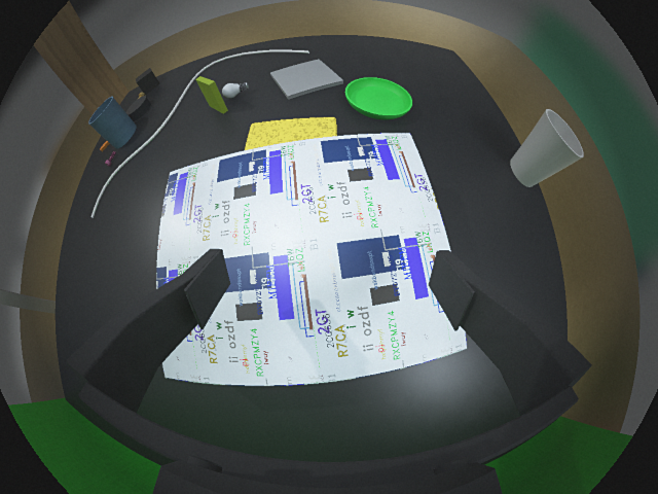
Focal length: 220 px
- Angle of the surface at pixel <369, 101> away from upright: 90°
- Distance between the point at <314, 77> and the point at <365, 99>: 0.095 m
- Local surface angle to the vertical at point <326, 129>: 90°
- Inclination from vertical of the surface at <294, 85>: 90°
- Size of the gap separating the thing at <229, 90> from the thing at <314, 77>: 0.044 m
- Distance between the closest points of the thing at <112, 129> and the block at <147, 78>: 0.119 m
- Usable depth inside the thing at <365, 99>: 0.013 m
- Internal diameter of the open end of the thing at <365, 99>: 0.091 m
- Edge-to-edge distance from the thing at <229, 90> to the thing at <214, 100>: 0.014 m
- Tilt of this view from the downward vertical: 15°
